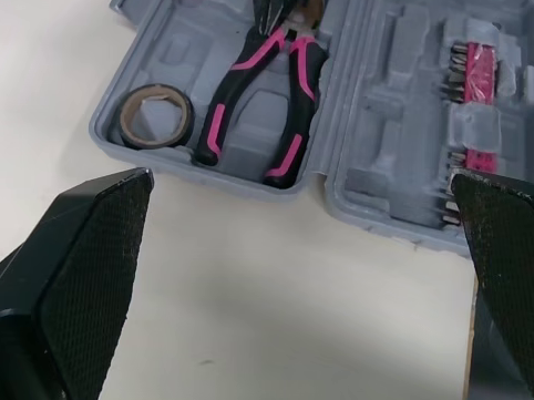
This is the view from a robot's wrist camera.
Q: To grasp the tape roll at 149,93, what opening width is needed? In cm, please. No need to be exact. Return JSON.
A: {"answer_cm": 4}
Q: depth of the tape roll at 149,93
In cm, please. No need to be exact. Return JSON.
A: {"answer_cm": 25}
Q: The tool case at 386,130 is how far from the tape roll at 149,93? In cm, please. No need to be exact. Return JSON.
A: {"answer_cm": 14}
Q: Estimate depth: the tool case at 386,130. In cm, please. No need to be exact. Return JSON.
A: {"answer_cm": 25}
